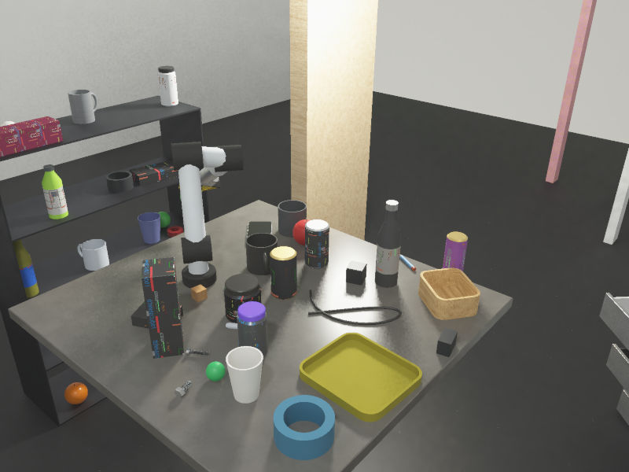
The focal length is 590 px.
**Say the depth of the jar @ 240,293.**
~1.35m

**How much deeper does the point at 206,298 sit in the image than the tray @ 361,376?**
~0.25m

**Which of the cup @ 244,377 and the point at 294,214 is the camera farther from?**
The point at 294,214

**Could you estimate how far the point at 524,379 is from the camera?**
~2.43m

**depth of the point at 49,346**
~1.34m

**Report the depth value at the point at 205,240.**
~1.50m

